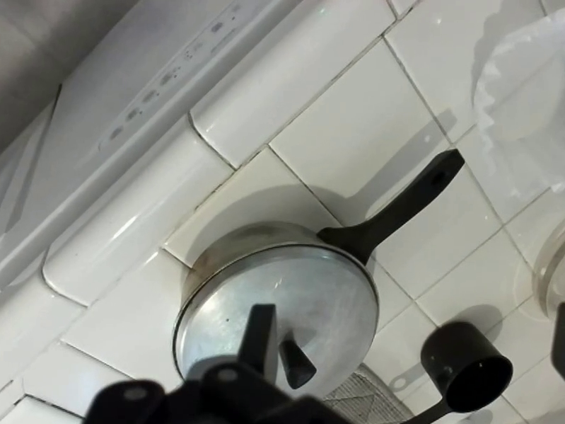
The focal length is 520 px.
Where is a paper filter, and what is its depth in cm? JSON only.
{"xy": [558, 93], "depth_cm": 43.3}
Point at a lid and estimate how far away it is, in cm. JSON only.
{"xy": [318, 297], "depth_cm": 37.2}
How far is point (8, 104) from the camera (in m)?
1.126
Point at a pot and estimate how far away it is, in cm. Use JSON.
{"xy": [239, 247], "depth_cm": 36.9}
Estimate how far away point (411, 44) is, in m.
0.373
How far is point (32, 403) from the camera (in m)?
0.424
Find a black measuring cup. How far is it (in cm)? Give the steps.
Position in the image: (466, 367)
Opposite edges: (429, 335), (456, 412)
Size in pixels = sqrt((456 - 429)**2 + (412 - 335)**2) = 82 px
Physical size ~ 8.0 cm
Distance = focal length * physical size / size in pixels = 520 * 8.0 / 82 = 50.7 cm
